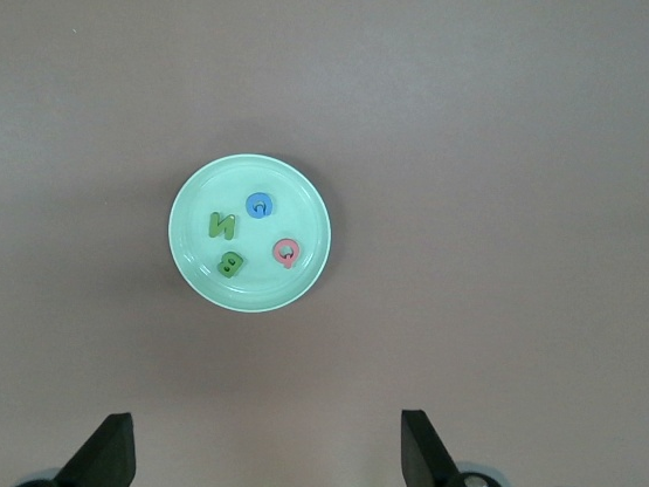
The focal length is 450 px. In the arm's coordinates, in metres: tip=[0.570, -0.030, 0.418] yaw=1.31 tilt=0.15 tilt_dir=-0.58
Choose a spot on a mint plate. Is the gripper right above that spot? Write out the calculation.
Mint plate: pixel (297, 204)
Going straight down, the gripper lands at: (301, 215)
Gap right in the picture ~ -0.005 m
Gap up in the picture ~ 0.014 m
Picture right, in the arm's axes = (cos(yaw), sin(yaw)) = (cos(1.31), sin(1.31)) = (0.258, 0.966)
Picture up, in the arm's axes = (-sin(yaw), cos(yaw)) = (-0.966, 0.258)
Move = gap right * picture right + gap up * picture up = -0.005 * (0.258, 0.966) + 0.014 * (-0.966, 0.258) = (-0.015, -0.001) m
New position = tip + move = (0.570, -0.030) + (-0.015, -0.001) = (0.555, -0.031) m
Distance to move = sqrt((-0.015)**2 + (-0.001)**2) = 0.015 m
Lined up (within 0.02 m)? 0.015 < 0.02, so yes
